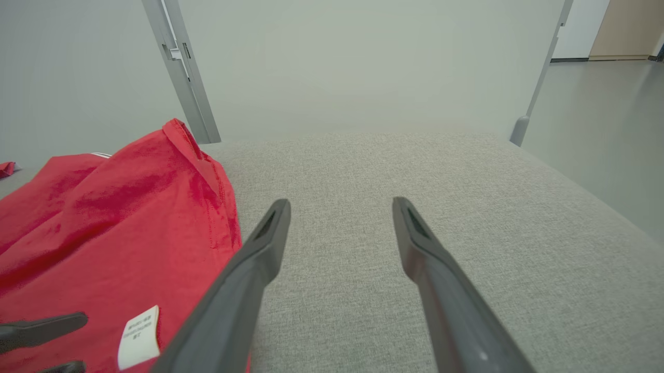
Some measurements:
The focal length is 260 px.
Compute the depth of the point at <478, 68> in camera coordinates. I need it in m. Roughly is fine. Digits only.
0.71
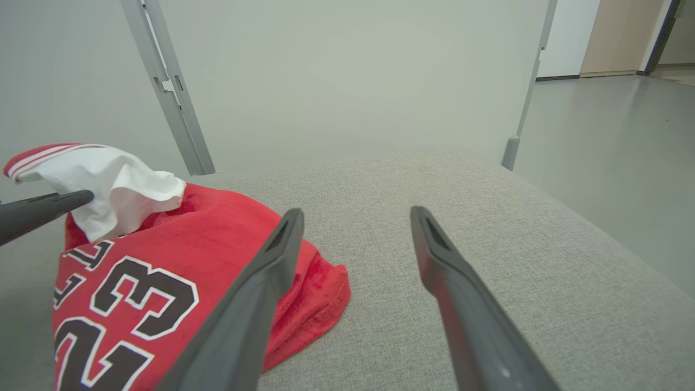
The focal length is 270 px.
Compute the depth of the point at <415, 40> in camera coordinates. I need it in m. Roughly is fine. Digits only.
0.68
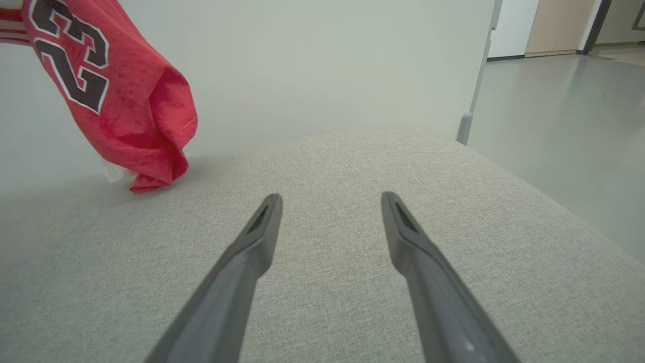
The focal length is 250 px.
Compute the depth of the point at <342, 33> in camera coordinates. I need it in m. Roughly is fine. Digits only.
0.65
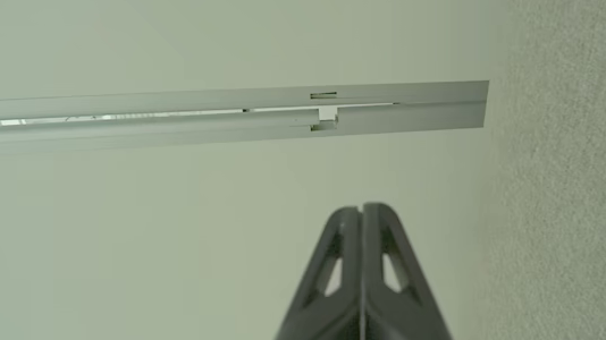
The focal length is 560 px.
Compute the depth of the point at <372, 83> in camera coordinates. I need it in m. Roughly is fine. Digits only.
0.73
